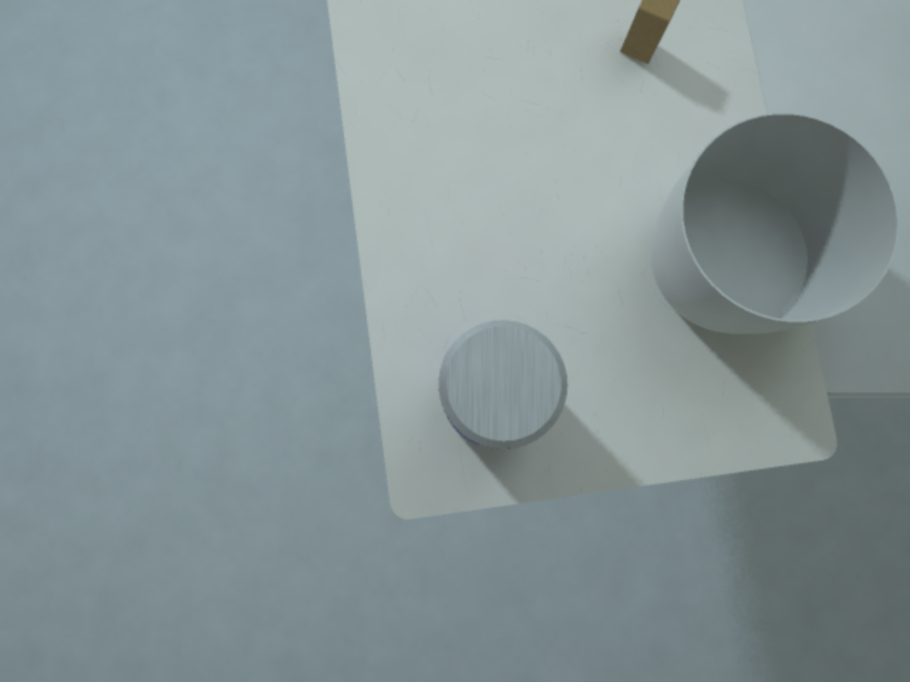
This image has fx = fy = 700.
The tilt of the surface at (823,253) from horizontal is 81°.
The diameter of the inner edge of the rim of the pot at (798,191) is 12.2 cm.
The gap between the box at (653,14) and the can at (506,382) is 23.4 cm.
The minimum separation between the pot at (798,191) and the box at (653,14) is 9.0 cm.
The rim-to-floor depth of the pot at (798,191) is 8.8 cm.
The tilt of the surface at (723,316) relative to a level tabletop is 88°.
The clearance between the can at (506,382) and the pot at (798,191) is 9.8 cm.
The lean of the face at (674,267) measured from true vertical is 2°.
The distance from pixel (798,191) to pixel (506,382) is 26.7 cm.
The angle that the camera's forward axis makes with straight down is 8°.
